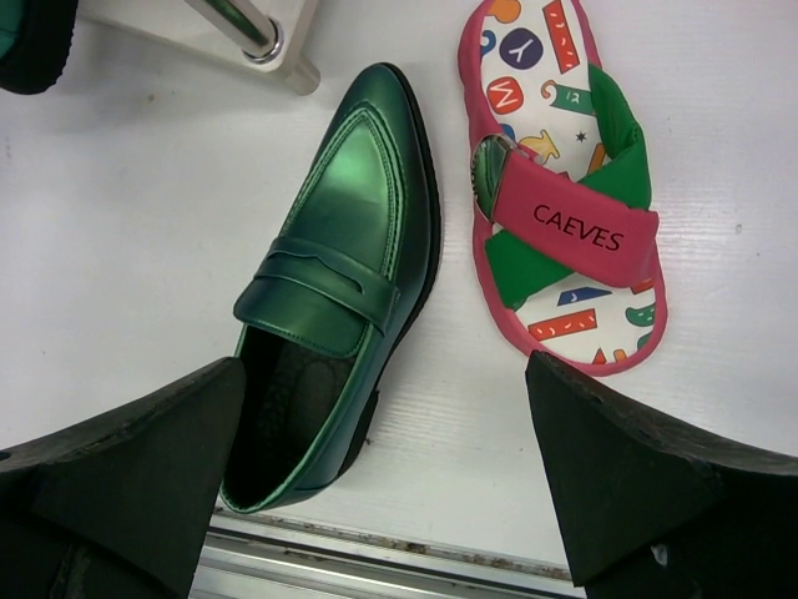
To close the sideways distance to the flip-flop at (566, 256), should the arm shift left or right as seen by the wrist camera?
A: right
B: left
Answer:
A
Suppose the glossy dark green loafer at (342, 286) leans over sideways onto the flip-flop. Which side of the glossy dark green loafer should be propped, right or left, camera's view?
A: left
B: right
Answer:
B
